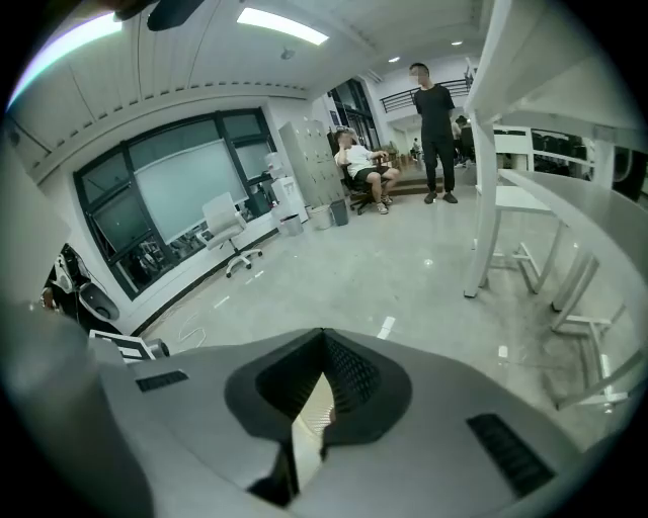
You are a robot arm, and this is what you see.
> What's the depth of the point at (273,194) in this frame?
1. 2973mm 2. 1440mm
1. 2973mm
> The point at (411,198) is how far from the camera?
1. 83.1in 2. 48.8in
1. 83.1in
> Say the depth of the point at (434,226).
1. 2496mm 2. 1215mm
2. 1215mm
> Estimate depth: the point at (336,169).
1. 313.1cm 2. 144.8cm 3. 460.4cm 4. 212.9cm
1. 313.1cm
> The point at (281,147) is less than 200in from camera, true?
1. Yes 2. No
1. Yes
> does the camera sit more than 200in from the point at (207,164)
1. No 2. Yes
1. No
